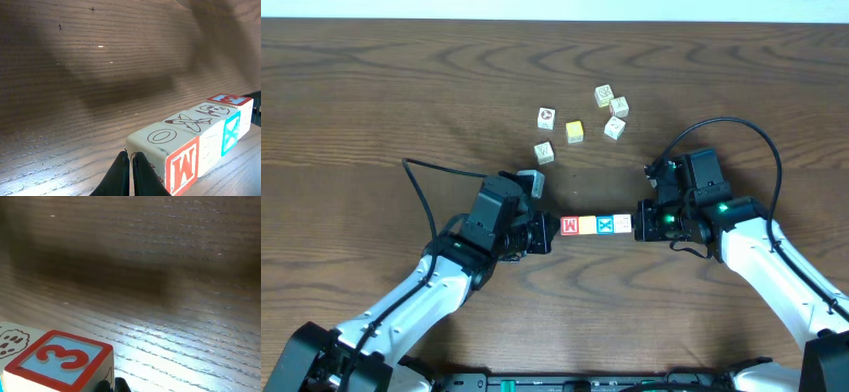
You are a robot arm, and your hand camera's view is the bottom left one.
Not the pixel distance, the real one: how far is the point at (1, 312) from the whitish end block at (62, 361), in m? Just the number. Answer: 0.131
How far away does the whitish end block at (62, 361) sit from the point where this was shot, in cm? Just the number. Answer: 9.6
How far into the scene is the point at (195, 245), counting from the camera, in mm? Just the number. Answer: 144
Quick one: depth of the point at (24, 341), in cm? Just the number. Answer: 10.9
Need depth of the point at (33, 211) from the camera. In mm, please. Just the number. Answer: 180
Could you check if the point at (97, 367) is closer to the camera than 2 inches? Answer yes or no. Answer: no
